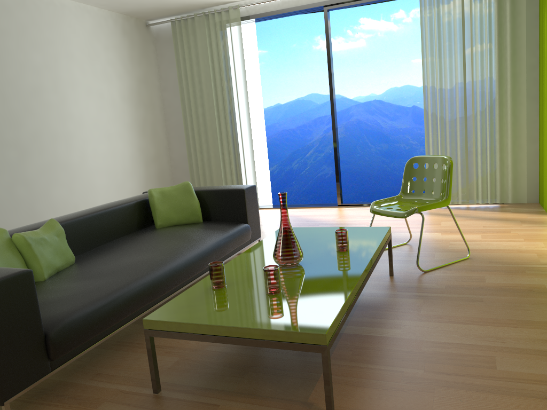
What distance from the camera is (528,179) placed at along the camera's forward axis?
516 centimetres

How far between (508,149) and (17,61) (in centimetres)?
504

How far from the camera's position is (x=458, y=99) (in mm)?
5125

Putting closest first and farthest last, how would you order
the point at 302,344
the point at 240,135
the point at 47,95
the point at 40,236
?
the point at 302,344 → the point at 40,236 → the point at 47,95 → the point at 240,135

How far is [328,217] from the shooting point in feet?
17.9

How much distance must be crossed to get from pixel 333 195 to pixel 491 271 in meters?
9.08

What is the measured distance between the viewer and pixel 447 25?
16.5ft

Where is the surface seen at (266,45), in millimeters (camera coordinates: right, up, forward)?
(-163, 3895, 11572)

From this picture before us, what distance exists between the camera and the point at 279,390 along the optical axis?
2004 millimetres

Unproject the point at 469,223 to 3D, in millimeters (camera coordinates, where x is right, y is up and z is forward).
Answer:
(1875, -181, 4525)

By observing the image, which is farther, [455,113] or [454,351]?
[455,113]

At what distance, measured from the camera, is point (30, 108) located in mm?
4627

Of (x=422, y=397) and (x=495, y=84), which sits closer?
(x=422, y=397)

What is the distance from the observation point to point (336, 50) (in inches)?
456

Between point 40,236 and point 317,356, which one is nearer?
point 317,356

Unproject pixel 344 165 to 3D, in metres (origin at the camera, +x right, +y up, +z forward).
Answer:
(1.81, 1.00, 12.04)

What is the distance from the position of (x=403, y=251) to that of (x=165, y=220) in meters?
1.94

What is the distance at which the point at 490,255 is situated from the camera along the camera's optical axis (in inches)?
138

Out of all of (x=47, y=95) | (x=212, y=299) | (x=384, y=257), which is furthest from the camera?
(x=47, y=95)

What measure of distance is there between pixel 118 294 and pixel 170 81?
4.72m

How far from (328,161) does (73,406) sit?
414 inches

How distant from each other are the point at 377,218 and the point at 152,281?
3.12 m

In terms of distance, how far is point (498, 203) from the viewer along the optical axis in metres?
5.30
